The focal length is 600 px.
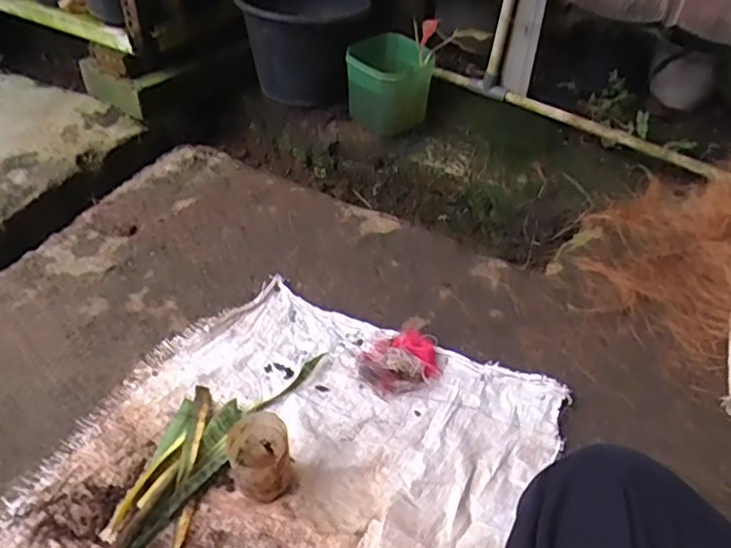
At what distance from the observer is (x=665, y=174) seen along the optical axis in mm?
1188

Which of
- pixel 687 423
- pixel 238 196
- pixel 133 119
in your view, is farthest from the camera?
pixel 133 119

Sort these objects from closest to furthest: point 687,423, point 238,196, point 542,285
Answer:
1. point 687,423
2. point 542,285
3. point 238,196

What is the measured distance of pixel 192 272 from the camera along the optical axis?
3.182 ft

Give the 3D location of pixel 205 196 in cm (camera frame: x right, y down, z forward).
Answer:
(-28.9, -14.0, 109.2)

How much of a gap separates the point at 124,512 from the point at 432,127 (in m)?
0.934

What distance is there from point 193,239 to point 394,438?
0.493 m

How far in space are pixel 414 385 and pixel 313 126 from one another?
27.34 inches

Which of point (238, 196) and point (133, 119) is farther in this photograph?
point (133, 119)

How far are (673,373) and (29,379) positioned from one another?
0.901m

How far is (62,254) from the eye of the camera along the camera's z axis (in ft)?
3.256

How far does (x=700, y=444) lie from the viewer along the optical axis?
0.782 meters

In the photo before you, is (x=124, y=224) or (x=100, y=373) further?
(x=124, y=224)

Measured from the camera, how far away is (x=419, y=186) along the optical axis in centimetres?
125.7

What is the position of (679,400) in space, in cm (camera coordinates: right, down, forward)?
(43.2, 17.4, 83.1)

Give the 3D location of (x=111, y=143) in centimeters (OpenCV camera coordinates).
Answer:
(-50.5, -25.9, 120.2)

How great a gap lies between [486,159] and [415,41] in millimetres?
271

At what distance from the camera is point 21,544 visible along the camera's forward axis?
0.655m

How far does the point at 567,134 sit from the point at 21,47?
4.666 ft

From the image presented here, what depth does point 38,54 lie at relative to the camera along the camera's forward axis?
5.331ft

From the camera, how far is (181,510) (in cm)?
68.3

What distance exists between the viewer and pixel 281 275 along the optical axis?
37.09 inches

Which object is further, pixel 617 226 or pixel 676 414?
pixel 617 226
